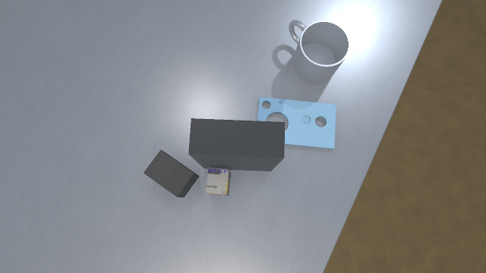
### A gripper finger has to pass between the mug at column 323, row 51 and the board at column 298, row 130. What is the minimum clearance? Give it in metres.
0.040 meters

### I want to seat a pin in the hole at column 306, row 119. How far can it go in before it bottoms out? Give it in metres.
0.004 meters

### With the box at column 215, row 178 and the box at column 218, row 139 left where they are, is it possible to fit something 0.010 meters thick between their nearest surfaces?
no

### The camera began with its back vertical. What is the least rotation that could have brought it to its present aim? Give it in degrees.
78°

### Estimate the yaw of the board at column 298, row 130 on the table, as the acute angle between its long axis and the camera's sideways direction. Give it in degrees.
6°

